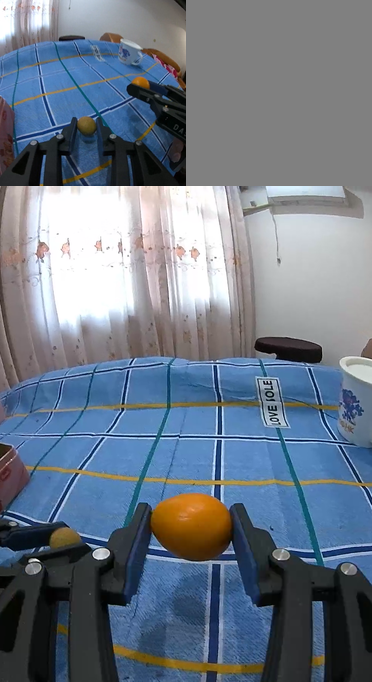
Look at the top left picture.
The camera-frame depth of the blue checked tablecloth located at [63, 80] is 20.3 centimetres.
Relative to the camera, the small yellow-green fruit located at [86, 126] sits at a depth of 10.1 centimetres.
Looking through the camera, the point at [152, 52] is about 186.4 centimetres away.
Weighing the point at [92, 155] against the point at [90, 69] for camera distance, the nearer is the point at [92, 155].
